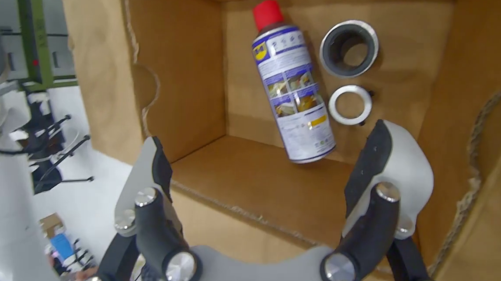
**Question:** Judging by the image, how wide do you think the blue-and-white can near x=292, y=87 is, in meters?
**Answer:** I'd say 0.061 meters.

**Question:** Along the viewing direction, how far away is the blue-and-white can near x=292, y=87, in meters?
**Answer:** Its depth is about 0.237 meters.

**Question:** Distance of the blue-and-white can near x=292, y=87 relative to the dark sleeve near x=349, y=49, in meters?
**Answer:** About 0.086 meters.

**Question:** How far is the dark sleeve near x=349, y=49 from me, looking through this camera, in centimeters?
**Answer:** 24.8 centimeters or so.

